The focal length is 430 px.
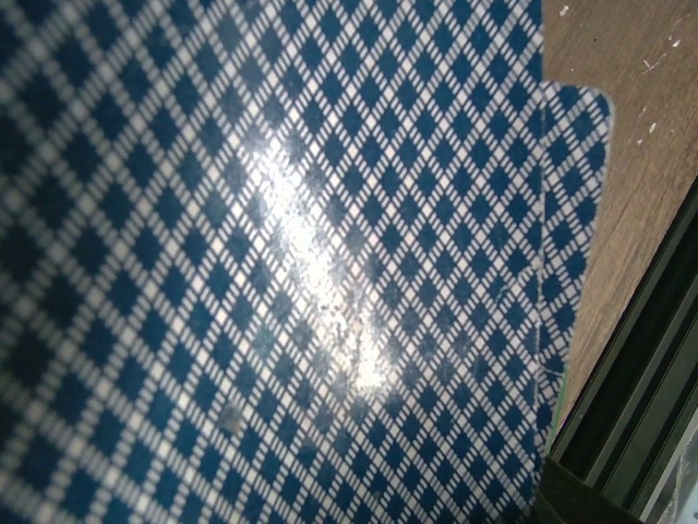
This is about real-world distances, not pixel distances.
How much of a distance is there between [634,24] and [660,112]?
0.212 feet

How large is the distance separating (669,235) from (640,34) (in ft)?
0.478

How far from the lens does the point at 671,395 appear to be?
31.3 centimetres

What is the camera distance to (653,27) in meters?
0.302

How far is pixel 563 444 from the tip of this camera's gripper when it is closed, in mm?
275

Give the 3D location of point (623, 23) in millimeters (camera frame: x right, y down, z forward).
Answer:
(189, -170, 296)

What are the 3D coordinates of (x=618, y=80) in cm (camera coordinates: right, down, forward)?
(18.6, -13.0, 29.6)

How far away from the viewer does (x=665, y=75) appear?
0.306 m

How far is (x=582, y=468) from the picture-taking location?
0.301 metres

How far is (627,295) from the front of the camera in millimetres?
303

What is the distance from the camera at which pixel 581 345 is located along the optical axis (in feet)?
0.968

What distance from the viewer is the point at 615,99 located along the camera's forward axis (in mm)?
296

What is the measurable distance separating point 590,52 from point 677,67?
7.6 cm

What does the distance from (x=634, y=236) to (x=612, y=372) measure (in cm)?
10.0

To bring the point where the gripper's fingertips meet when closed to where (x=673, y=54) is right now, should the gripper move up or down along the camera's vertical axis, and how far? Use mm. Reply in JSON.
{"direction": "up", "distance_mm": 188}

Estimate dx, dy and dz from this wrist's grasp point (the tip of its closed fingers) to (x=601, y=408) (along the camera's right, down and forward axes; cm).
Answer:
(17.9, 6.9, 21.2)

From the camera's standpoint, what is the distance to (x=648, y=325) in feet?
1.022

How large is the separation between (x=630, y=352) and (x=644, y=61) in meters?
0.209

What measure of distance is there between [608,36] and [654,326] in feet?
0.689

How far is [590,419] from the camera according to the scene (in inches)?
12.08

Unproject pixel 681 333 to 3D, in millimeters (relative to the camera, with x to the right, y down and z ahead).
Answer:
(243, 50, 313)
